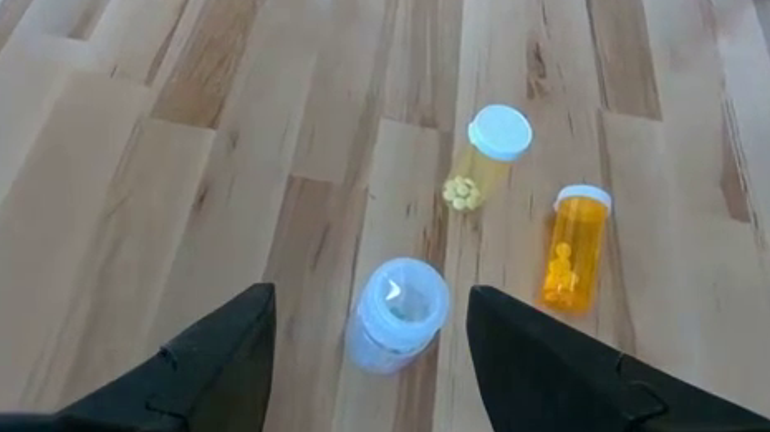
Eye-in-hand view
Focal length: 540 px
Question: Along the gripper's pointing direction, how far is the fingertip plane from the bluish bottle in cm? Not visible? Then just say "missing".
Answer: Around 8.3 centimeters forward.

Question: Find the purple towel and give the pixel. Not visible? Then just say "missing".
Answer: missing

